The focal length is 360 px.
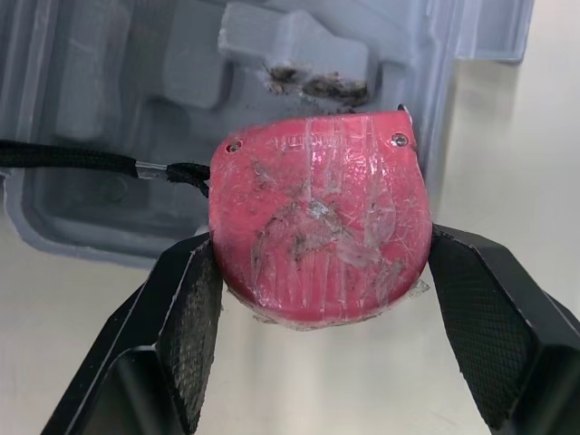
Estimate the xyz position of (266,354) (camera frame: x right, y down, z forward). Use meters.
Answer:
(-0.008, 0.050, 0.129)

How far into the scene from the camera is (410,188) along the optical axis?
0.092m

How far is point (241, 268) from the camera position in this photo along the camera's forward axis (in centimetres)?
8.8

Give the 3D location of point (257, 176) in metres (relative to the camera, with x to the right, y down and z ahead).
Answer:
(-0.008, -0.011, 0.092)

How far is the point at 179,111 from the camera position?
0.376 feet

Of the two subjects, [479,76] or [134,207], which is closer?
[134,207]

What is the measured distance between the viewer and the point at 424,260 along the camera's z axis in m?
0.091

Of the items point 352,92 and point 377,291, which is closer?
point 377,291

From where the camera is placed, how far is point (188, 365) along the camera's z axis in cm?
6.6

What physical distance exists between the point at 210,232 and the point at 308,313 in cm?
3.3

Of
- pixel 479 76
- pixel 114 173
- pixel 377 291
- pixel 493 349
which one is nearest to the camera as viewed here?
pixel 493 349

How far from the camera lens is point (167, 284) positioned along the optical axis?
67 mm

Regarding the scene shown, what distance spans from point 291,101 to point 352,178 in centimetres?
4.5

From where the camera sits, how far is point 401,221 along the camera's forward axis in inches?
3.53

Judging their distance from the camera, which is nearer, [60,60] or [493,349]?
[493,349]

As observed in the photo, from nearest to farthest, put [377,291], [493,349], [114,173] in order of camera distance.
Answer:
1. [493,349]
2. [377,291]
3. [114,173]

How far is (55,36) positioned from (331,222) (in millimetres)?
94

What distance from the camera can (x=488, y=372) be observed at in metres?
0.068

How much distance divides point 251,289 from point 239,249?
0.034 feet

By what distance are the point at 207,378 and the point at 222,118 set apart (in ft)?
0.260

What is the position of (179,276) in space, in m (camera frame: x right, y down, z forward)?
(-0.021, 0.012, 0.069)

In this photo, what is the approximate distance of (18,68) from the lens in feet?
0.327

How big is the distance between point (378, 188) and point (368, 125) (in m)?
0.018
